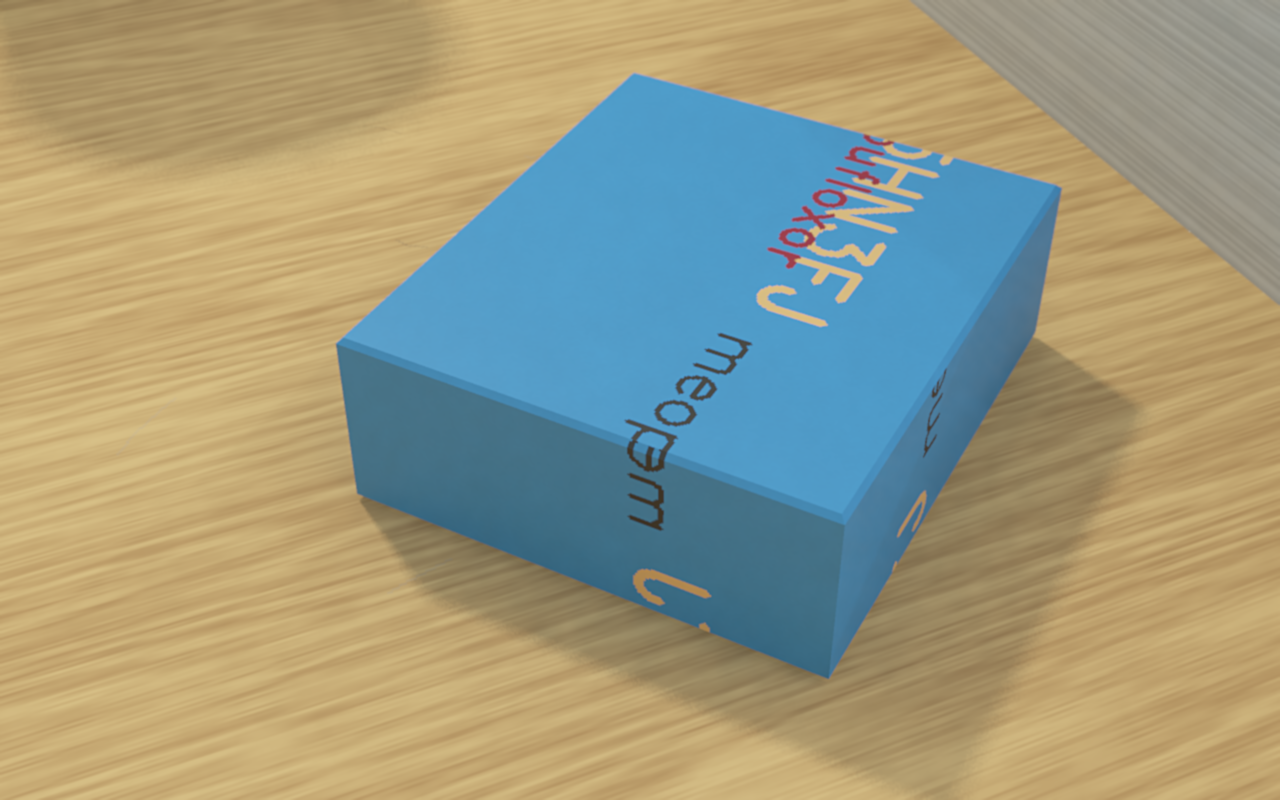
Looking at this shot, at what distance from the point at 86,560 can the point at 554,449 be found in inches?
2.75

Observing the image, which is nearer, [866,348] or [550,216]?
[866,348]

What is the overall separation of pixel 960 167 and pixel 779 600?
0.083 metres

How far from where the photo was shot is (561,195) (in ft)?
0.846

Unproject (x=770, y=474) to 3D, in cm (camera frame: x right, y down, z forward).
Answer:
(1.6, 0.9, 21.0)

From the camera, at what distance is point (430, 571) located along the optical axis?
23.8 cm

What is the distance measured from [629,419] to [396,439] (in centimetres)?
3.7

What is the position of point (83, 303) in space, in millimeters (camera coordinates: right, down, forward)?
(-92, -16, 286)

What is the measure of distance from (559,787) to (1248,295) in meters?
0.150

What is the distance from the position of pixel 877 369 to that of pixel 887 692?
0.137 ft

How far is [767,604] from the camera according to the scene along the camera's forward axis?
0.219m

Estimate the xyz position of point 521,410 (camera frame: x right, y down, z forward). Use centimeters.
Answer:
(-1.5, 0.1, 22.1)

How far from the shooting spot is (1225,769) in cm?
21.2

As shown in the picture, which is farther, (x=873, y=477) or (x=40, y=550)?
(x=40, y=550)

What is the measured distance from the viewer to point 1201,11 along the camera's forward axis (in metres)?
0.284

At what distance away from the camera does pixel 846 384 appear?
0.734ft

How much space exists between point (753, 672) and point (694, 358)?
4.2 cm

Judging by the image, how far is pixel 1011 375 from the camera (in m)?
0.271

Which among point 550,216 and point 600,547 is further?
point 550,216

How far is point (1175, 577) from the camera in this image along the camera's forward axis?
237 mm

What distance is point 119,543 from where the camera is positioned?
0.242 meters
